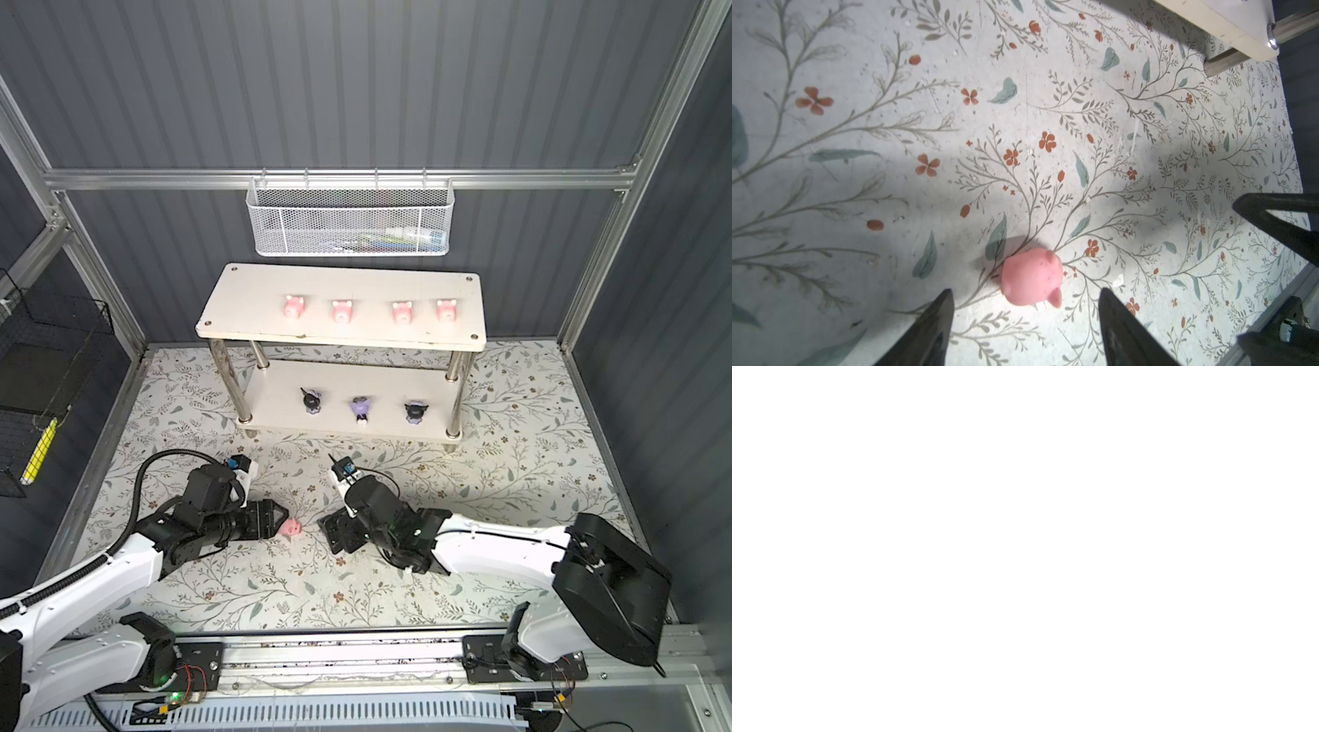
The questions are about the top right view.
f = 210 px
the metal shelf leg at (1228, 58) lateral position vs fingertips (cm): 28.1 right
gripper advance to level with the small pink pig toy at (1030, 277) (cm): 2.8
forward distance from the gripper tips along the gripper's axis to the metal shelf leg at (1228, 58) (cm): 25.9
